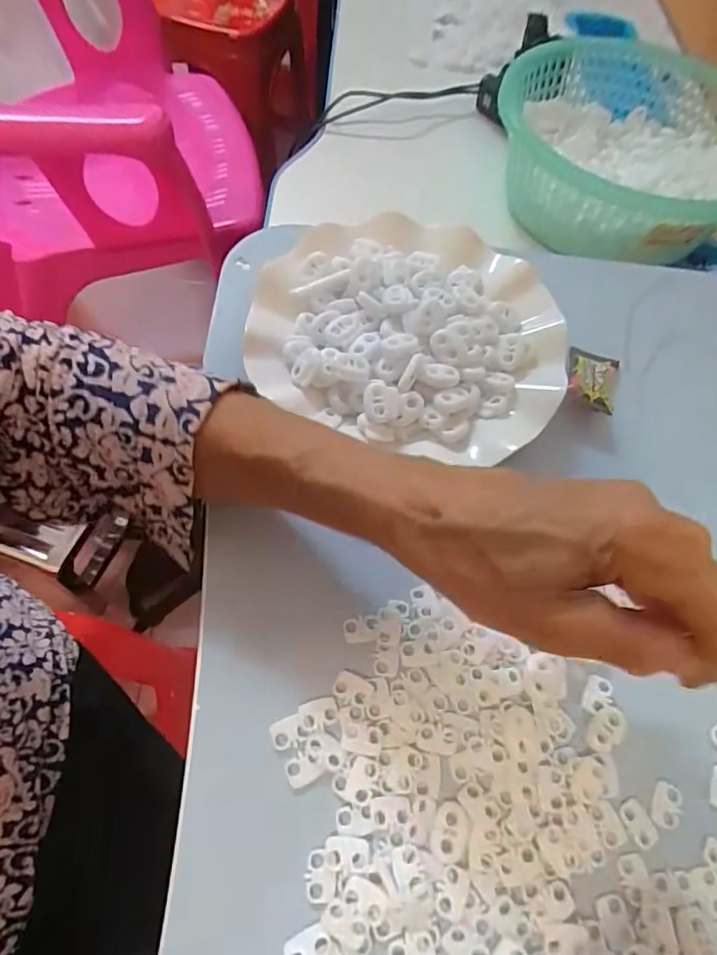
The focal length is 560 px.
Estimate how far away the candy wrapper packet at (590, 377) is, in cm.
34.6
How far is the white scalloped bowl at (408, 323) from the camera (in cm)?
33.8
